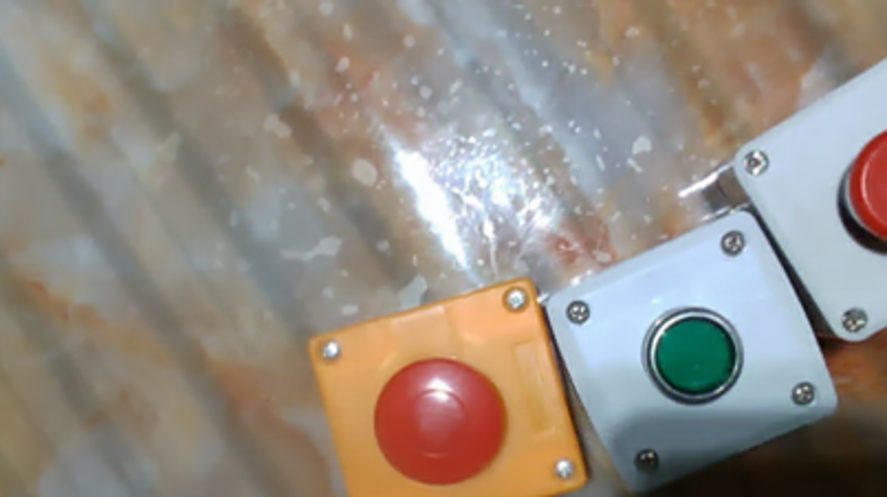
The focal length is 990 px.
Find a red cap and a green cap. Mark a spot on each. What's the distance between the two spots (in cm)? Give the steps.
Red cap: pixel (439, 421), depth ~ 30.6 cm
Green cap: pixel (698, 352), depth ~ 30.3 cm
Offset across the image ~ 8.2 cm
Depth offset = 30.6 - 30.3 = 0.3 cm
Distance = sqrt(offset across the image**2 + depth offset**2) = sqrt(8.2**2 + 0.3**2) = 8.2 cm
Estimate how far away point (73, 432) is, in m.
0.403
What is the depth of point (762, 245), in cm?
31.1
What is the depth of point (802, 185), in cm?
31.4
